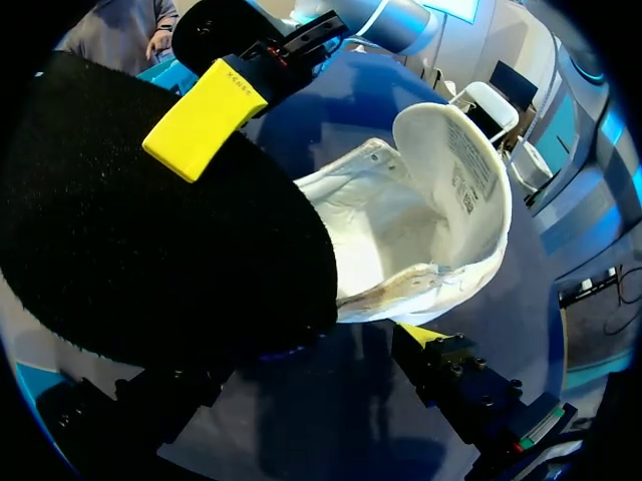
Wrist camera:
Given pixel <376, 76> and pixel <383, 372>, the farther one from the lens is pixel <376, 76>.
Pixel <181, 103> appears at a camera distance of 0.040 m.
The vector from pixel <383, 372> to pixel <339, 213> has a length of 0.145 m.
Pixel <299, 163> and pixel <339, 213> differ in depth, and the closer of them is pixel <339, 213>.
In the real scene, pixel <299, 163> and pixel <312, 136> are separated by 0.065 m, point to point.
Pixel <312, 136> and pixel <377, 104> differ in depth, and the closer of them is pixel <312, 136>.
